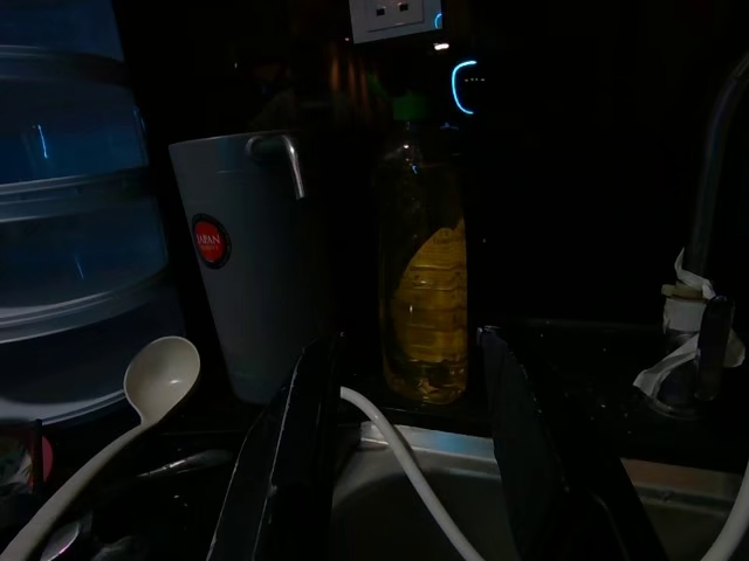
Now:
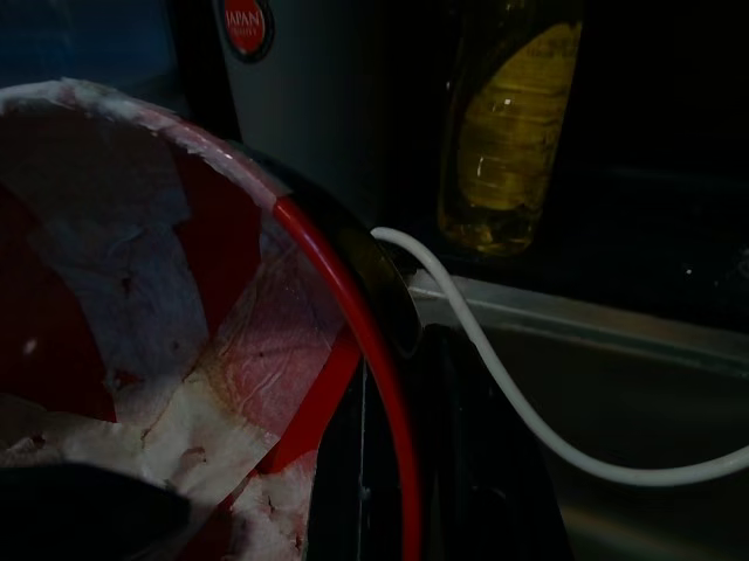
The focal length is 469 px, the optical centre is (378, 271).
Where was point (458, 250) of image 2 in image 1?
[403, 401]
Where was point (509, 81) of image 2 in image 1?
[423, 262]
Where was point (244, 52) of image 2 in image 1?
[210, 261]
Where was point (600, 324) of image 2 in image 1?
hidden
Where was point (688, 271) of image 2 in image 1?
[602, 406]
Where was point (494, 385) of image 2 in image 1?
on the gripper
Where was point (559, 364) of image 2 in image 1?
[499, 503]
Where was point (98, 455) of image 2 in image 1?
out of view
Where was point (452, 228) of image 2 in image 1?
[397, 381]
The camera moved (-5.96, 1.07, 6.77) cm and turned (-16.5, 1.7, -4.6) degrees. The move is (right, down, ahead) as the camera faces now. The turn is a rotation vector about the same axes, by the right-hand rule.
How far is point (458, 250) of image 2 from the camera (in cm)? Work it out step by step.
Match in image 1: (403, 401)
Lens distortion: small
Without the rotation = (403, 401) rotated by (16.5, -1.7, 4.6) degrees = (384, 264)
Shift in x = 384 - 458 = -74 px
Pixels from centre = 384 - 378 = 6 px
Depth = (focal length * move right - pixels from centre * move ahead) / shift = (469 * (-5.96) - 6 * 6.77) / (-74) = (-2795.24 - 40.62) / (-74) = -2835.86 / (-74) = 38.3 cm
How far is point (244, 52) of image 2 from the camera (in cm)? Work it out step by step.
Match in image 1: (210, 261)
Lens distortion: small
Without the rotation = (210, 261) rotated by (16.5, -1.7, 4.6) degrees = (192, 105)
Shift in y = 105 - 52 = 53 px
Pixels from centre = 105 - 271 = -166 px
Depth = (focal length * move down - pixels from centre * move ahead) / shift = (469 * 1.07 - (-166) * 6.77) / 53 = (501.83 - (-1123.82)) / 53 = 1625.65 / 53 = 30.7 cm
